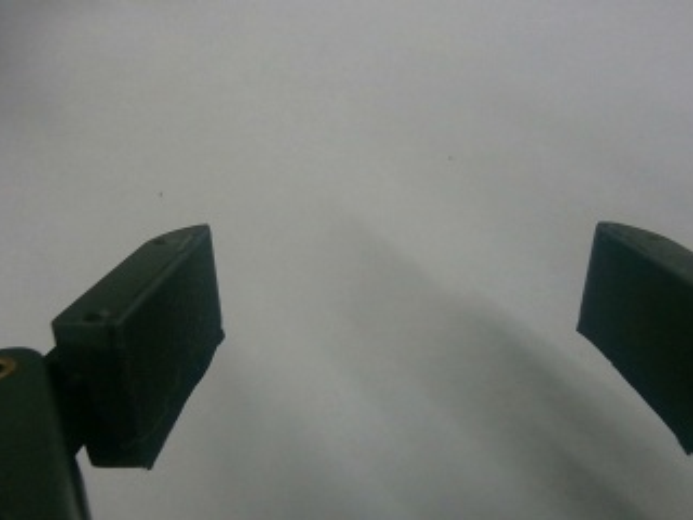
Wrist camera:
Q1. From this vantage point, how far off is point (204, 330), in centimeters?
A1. It's about 9.6 centimeters away.

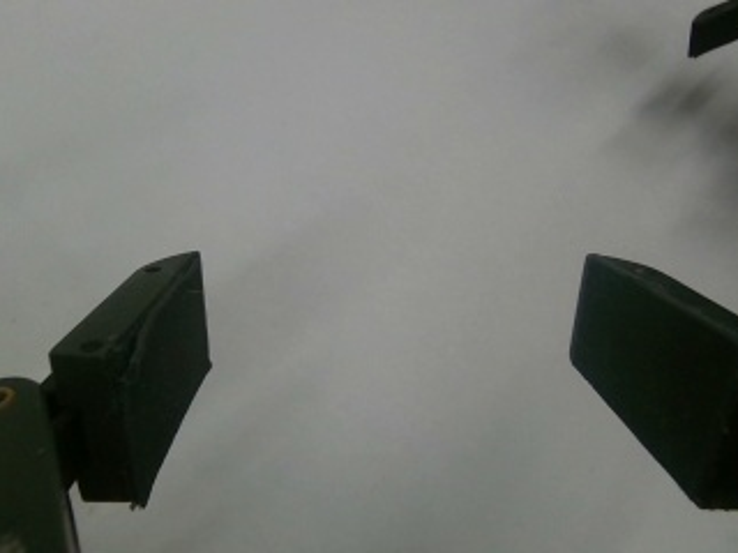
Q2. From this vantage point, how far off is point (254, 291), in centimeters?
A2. It's about 18.6 centimeters away.

